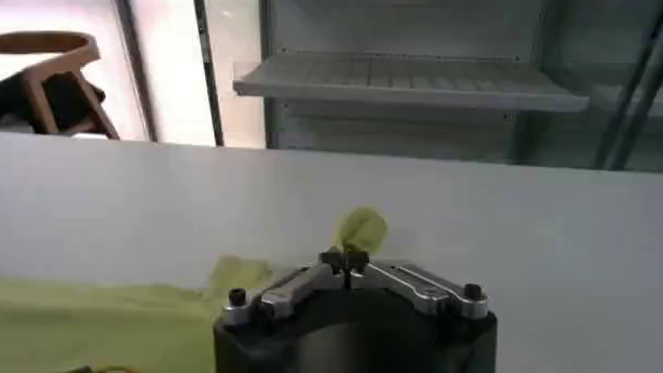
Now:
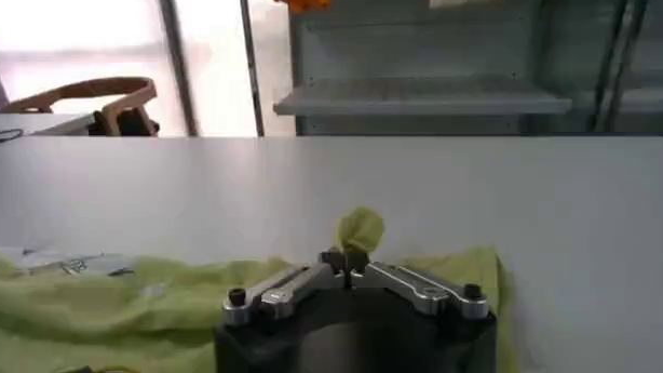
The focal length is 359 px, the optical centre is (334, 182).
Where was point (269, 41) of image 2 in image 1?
[232, 1]
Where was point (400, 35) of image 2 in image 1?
[390, 2]
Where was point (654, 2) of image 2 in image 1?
out of view
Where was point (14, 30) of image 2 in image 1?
out of view
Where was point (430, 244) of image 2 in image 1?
out of view
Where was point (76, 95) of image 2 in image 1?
out of view
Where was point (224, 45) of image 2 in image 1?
[180, 1]
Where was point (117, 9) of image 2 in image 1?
out of view
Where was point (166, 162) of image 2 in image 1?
[34, 192]
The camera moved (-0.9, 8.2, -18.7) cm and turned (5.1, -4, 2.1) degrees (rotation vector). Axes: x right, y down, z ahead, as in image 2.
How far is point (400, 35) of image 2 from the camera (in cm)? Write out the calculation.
In image 1: (390, 2)
Lens distortion: small
Without the rotation = (390, 2) rotated by (-5.1, 4, -2.1) degrees = (407, 36)
Shift in x = 407 - 400 = 7 px, too small to triangulate
Depth ≈ 135.5 cm
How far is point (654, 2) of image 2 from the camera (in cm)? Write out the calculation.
In image 1: out of view, so can't triangulate
Depth ≈ 118.2 cm
